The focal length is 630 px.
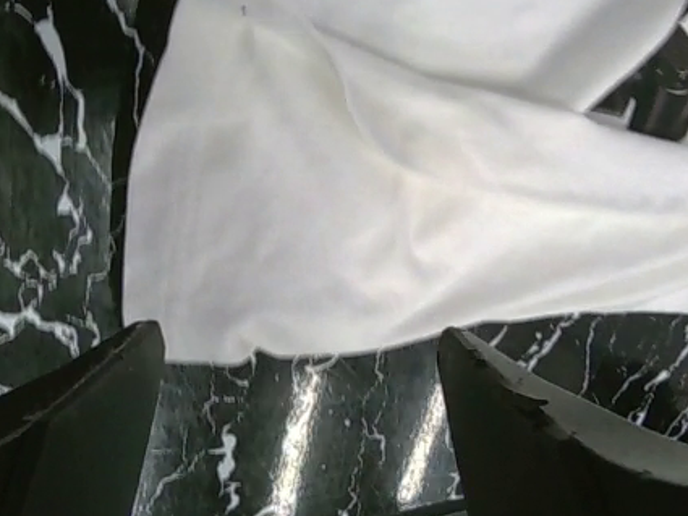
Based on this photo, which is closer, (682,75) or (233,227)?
(233,227)

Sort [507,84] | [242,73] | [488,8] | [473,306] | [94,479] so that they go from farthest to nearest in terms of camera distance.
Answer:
1. [473,306]
2. [507,84]
3. [488,8]
4. [242,73]
5. [94,479]

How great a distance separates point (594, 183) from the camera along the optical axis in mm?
291

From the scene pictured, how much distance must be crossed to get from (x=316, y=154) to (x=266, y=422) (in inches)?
5.28

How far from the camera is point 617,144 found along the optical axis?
0.942 ft

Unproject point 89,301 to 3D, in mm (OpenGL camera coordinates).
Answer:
(-93, -16, -225)

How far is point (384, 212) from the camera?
0.248 meters

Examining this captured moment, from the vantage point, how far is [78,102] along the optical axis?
19.1cm

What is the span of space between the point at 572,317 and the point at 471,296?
10.9cm

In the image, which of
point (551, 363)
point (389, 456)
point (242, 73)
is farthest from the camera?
point (551, 363)

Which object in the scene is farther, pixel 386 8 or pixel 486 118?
pixel 486 118

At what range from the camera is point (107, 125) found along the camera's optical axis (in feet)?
0.650

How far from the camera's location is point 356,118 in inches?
9.30

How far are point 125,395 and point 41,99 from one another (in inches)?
4.41

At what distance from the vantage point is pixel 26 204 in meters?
0.198

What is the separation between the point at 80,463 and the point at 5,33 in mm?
136

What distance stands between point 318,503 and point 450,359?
23.3 cm

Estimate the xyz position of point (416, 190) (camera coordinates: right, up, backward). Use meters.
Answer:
(0.029, 0.027, -0.253)

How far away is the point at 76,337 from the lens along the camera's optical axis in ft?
0.753

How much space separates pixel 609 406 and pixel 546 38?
27.9 cm

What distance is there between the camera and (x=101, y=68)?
189 millimetres

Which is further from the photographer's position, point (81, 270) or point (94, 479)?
point (81, 270)

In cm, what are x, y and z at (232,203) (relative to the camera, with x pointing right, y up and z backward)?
(-4.0, 2.0, -22.5)
